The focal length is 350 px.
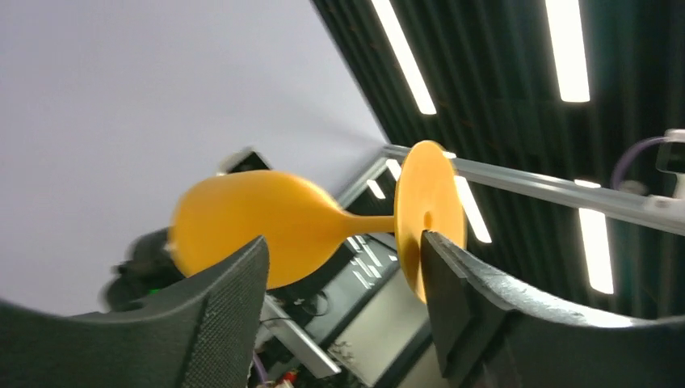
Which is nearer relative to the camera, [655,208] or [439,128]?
[655,208]

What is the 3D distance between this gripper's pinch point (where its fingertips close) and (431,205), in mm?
44

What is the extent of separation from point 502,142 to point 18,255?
2.329 m

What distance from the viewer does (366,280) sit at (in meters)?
4.944

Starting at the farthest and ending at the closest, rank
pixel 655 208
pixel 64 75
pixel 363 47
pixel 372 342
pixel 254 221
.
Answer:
pixel 372 342
pixel 363 47
pixel 64 75
pixel 655 208
pixel 254 221

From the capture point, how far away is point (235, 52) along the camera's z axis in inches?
27.14

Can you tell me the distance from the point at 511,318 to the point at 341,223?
13.2cm

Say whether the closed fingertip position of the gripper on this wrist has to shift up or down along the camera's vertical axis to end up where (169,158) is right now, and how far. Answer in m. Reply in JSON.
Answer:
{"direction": "up", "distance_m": 0.088}

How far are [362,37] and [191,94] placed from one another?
211.3 centimetres

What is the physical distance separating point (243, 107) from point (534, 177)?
580 millimetres

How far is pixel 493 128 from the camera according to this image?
7.304 ft

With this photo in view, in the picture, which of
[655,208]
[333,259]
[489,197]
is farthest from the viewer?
[489,197]

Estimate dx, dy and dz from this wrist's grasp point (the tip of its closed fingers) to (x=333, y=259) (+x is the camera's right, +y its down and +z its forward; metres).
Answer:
(-0.043, 0.167, 0.856)

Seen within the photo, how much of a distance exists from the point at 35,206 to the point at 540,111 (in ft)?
6.855

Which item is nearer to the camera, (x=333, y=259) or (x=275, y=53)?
(x=275, y=53)

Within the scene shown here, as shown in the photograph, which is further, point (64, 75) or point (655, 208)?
point (64, 75)

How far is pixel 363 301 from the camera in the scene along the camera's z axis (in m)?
4.486

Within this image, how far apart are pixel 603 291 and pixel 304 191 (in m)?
3.035

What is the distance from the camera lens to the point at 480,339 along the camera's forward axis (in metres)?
0.084

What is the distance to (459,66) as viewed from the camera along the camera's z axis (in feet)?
6.824

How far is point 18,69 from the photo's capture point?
53.7 centimetres

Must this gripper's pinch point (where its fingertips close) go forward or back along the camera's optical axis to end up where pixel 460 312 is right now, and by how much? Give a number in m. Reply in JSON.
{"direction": "back", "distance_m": 0.052}

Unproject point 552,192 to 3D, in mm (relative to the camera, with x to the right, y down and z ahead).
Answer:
(344, -2, 582)

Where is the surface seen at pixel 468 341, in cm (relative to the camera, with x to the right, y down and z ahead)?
(3.2, 3.9, 9.1)

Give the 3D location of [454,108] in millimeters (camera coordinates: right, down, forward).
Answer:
(718, -577, 2357)

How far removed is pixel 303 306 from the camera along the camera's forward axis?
39.38 inches

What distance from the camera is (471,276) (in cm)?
9.5
